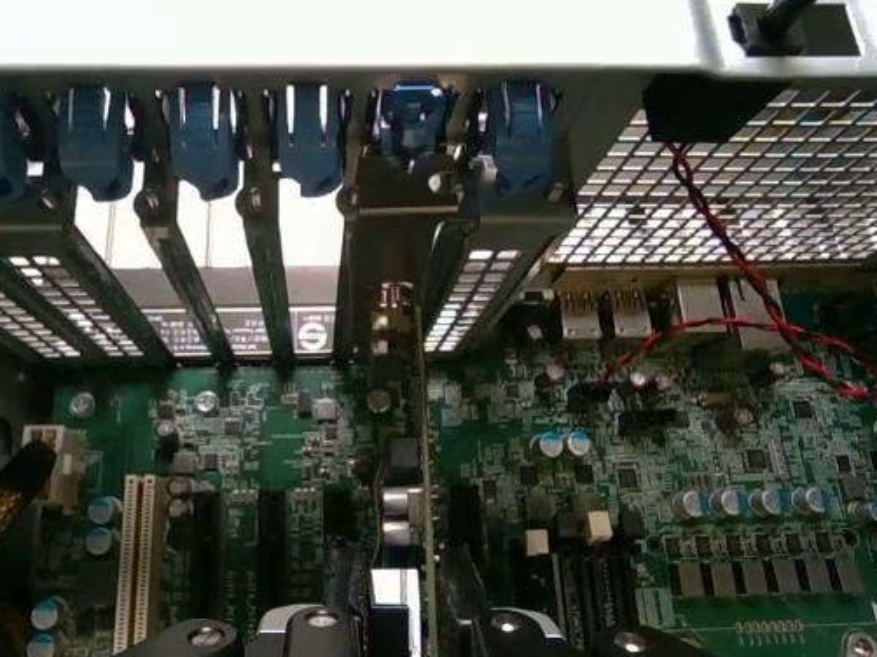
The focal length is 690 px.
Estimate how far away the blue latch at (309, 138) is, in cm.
12.9
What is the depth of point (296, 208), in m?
0.264
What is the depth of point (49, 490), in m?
0.201
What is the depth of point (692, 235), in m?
0.198
